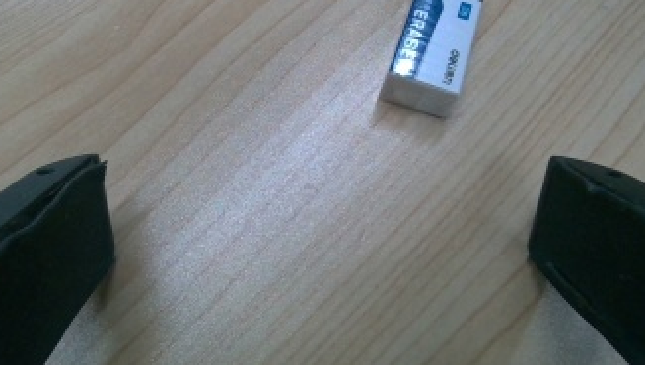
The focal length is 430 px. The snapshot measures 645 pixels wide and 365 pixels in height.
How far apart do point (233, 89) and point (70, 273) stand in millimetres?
60

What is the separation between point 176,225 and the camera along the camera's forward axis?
3.78 inches

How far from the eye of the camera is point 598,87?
119 mm

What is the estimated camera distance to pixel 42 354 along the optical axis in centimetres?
6.3

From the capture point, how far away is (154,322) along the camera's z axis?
8.8cm

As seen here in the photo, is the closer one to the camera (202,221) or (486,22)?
(202,221)

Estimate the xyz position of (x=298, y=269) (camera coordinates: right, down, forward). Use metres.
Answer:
(-0.005, 0.019, 0.095)

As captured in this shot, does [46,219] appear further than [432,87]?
No

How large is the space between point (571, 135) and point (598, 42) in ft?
0.111

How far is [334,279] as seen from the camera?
94mm

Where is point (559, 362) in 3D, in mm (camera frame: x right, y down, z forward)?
(49, 37, 92)

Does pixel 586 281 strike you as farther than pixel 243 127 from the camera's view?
No

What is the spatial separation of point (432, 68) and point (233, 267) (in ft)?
0.215

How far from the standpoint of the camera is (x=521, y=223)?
0.103 meters

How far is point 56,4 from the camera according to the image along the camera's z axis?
117 mm

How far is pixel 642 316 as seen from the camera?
67 mm

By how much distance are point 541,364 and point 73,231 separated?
0.309 ft
